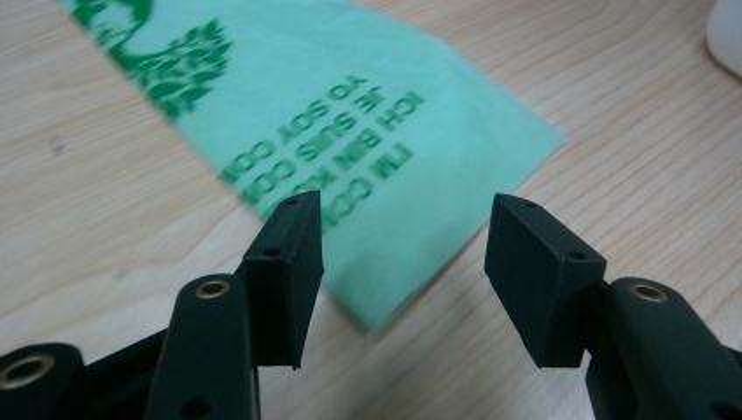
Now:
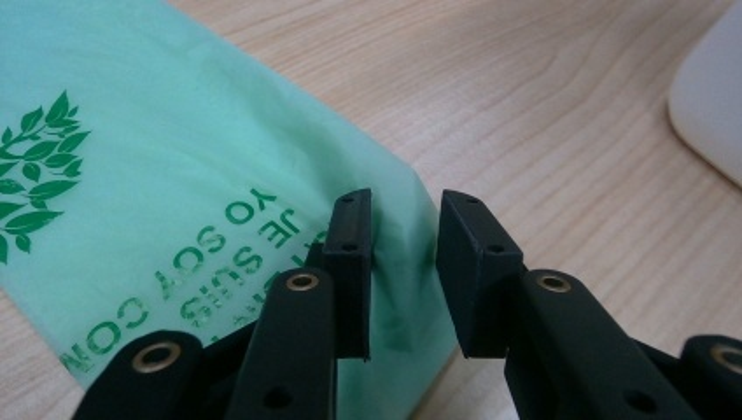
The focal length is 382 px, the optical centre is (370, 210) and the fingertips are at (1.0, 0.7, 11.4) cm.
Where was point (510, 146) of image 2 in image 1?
[569, 63]
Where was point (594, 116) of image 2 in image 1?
[641, 44]
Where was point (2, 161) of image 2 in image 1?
[171, 58]
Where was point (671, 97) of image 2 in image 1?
[708, 33]
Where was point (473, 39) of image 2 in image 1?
out of view
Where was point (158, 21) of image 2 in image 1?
out of view
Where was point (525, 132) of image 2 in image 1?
[582, 54]
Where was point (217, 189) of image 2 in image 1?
[324, 78]
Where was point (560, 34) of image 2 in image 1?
out of view
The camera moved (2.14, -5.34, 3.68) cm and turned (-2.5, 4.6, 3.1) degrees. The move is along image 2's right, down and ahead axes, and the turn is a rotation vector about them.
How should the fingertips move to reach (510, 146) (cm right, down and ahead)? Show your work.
Match in image 1: (569, 63)
Lens distortion: small
Corrected for the turn = (569, 63) rotated by (2.5, -4.6, -3.1) degrees = (526, 40)
Parallax in y = 40 - 146 = -106 px
Pixels from centre = 40 - 210 = -170 px
Depth = (focal length * move down - pixels from centre * move ahead) / parallax = (382 * (-5.34) - (-170) * 3.68) / (-106) = (-2039.88 - (-625.6)) / (-106) = -1414.28 / (-106) = 13.3 cm
Right of the camera = (x - centre x) * depth / focal length = (510 - 370) * 13.3 / 382 = 4.9 cm
Down from the camera = (y - centre y) * depth / focal length = (146 - 210) * 13.3 / 382 = -2.2 cm
From the fingertips = (right, down, depth) - fingertips = (4.9, -2.2, 13.3) - (1.0, 0.7, 11.4) = (3.9, -2.9, 1.9) cm
Between the fingers? no
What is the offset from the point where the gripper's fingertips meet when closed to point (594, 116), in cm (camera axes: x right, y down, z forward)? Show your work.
Match in image 1: (641, 44)
Lens distortion: small
Corrected for the turn = (641, 44) rotated by (2.5, -4.6, -3.1) degrees = (593, 20)
Parallax in y = 20 - 116 = -96 px
Pixels from centre = 20 - 210 = -190 px
Depth = (focal length * move down - pixels from centre * move ahead) / parallax = (382 * (-5.34) - (-190) * 3.68) / (-96) = (-2039.88 - (-699.2)) / (-96) = -1340.68 / (-96) = 14.0 cm
Right of the camera = (x - centre x) * depth / focal length = (594 - 370) * 14.0 / 382 = 8.2 cm
Down from the camera = (y - centre y) * depth / focal length = (116 - 210) * 14.0 / 382 = -3.4 cm
From the fingertips = (right, down, depth) - fingertips = (8.2, -3.4, 14.0) - (1.0, 0.7, 11.4) = (7.2, -4.1, 2.6) cm
Between the fingers? no
